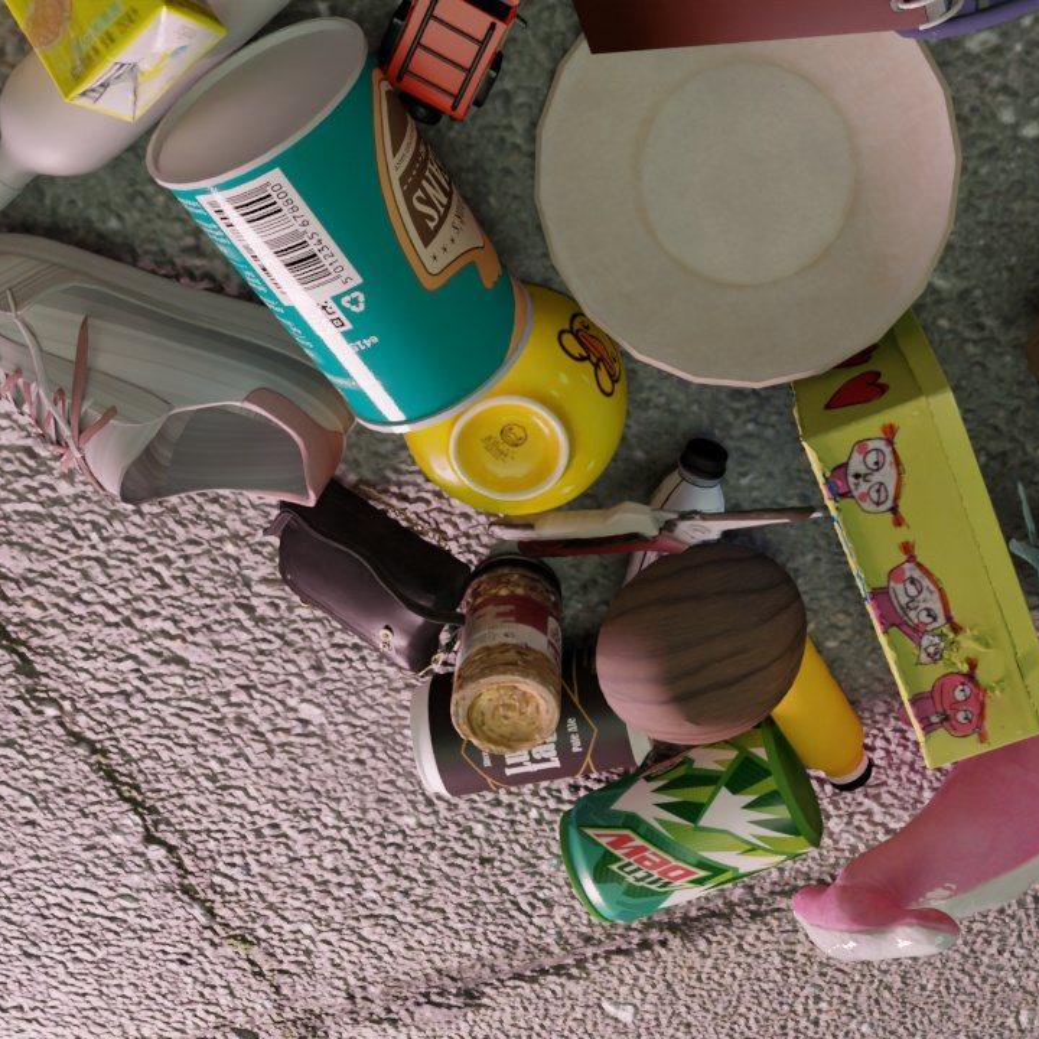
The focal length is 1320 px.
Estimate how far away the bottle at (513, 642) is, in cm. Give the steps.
Opposite edges: (508, 554), (504, 754)
Real size ≈ 10.7 cm
Apparent size = √((508 - 504)² + (754 - 554)²) = 200 px
Depth = focal length × real size / apparent size = 1320 × 10.7 / 200 = 70.6 cm
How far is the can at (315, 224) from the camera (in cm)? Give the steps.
Opposite edges: (223, 65), (492, 381)
Real size ≈ 17.8 cm
Apparent size = √((492 - 223)² + (381 - 65)²) = 415 px
Depth = focal length × real size / apparent size = 1320 × 17.8 / 415 = 56.6 cm
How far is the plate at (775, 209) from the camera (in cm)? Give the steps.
Opposite edges: (536, 206), (955, 206)
Real size ≈ 19.0 cm
Apparent size = 955 - 536 = 419 px
Depth = focal length × real size / apparent size = 1320 × 19.0 / 419 = 59.9 cm
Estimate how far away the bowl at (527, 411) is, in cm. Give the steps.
Opposite edges: (601, 328), (463, 503)
Real size ≈ 11.0 cm
Apparent size = √((601 - 463)² + (503 - 328)²) = 223 px
Depth = focal length × real size / apparent size = 1320 × 11.0 / 223 = 65.1 cm
